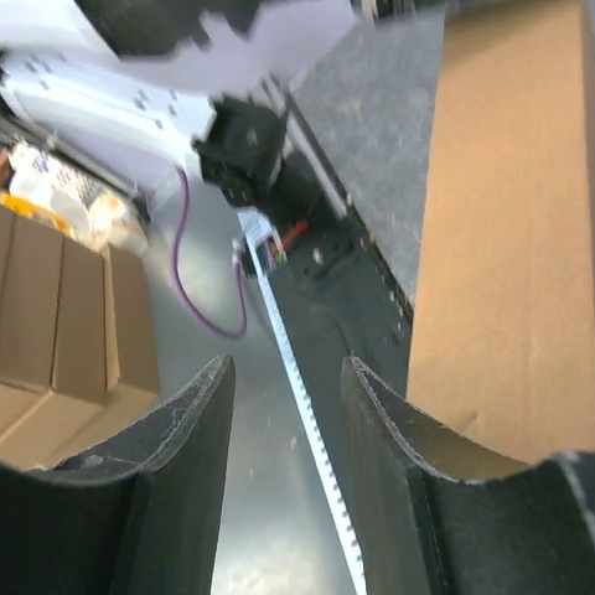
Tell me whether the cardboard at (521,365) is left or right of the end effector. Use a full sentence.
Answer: Compared with the jaws, the cardboard at (521,365) is off to the right.
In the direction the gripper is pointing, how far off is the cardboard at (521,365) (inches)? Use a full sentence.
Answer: In the pointing direction, the distance still to close between the jaws and the cardboard at (521,365) is 0.2 in.
